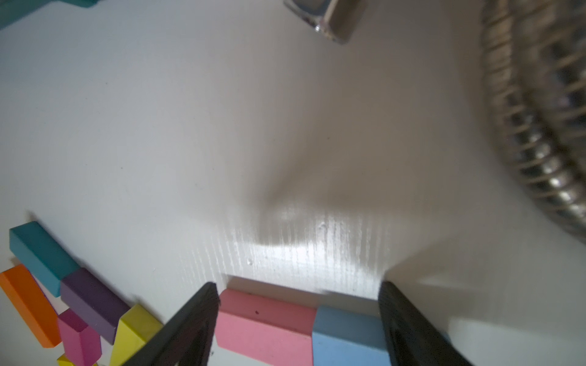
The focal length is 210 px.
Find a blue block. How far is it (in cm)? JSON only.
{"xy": [349, 334], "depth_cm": 9.5}
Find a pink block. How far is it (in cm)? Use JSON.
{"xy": [263, 328], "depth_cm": 10.6}
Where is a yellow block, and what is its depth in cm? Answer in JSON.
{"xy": [139, 325], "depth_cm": 15.5}
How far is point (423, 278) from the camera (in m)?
0.090
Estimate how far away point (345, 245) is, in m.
0.096
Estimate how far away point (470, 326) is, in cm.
8.9
